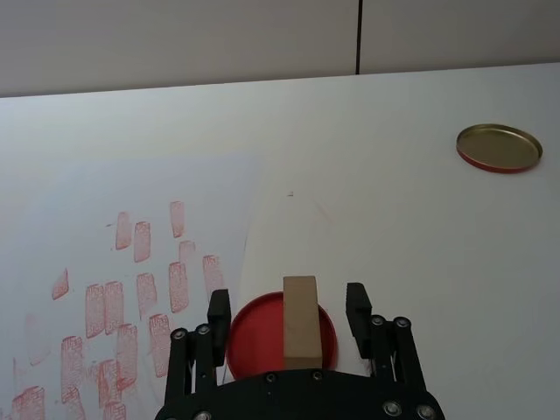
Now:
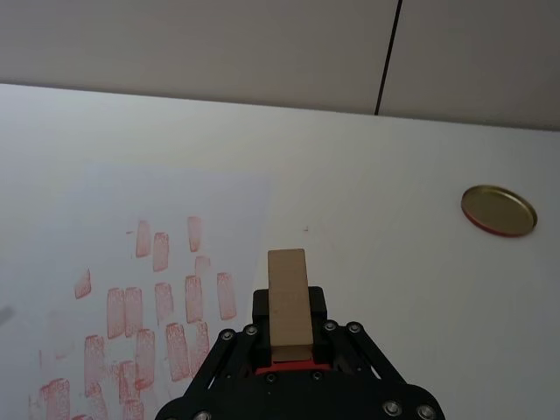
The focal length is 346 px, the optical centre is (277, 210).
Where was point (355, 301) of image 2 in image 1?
[353, 263]
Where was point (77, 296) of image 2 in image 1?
[54, 297]
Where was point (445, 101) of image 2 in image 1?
[427, 50]
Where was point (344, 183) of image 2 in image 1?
[329, 146]
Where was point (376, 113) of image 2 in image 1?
[357, 72]
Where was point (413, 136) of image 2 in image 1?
[398, 91]
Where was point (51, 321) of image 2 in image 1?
[25, 329]
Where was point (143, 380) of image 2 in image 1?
[124, 379]
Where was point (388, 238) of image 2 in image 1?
[383, 194]
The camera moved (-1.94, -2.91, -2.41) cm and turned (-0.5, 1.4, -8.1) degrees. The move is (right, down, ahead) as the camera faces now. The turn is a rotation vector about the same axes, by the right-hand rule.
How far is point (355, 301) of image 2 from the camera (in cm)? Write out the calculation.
Match in image 1: (353, 263)
Lens distortion: small
With the camera's turn undone = (353, 263) rotated by (0.5, -1.4, 8.1) degrees = (336, 269)
Shift in y = 269 - 301 = -32 px
Pixels from centre = 269 - 210 = 59 px
Depth = (focal length * move down - pixels from centre * move ahead) / shift = (346 * (-2.91) - 59 * (-2.41)) / (-32) = (-1006.86 - (-142.19)) / (-32) = -864.67 / (-32) = 27.0 cm
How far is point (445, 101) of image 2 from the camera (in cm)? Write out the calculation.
Match in image 1: (427, 50)
Lens distortion: small
With the camera's turn undone = (427, 50) rotated by (0.5, -1.4, 8.1) degrees = (439, 70)
Shift in y = 70 - 101 = -31 px
Pixels from centre = 70 - 210 = -140 px
Depth = (focal length * move down - pixels from centre * move ahead) / shift = (346 * (-2.91) - (-140) * (-2.41)) / (-31) = (-1006.86 - 337.4) / (-31) = -1344.26 / (-31) = 43.4 cm
